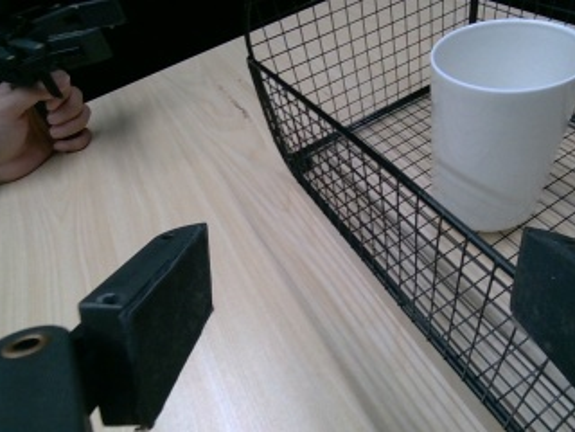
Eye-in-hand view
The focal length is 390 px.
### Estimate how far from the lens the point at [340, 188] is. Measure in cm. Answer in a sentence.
The point at [340, 188] has a depth from the camera of 30.6 cm.

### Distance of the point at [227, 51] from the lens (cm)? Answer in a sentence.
Relative to the camera, the point at [227, 51] sits at a depth of 53.2 cm.

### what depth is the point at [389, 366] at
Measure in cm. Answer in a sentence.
The distance from the camera to the point at [389, 366] is 20.6 cm.

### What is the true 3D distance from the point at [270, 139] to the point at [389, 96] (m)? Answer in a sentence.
A straight line from the point at [270, 139] to the point at [389, 96] would be 0.123 m long.

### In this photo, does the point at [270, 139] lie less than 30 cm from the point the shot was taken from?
no

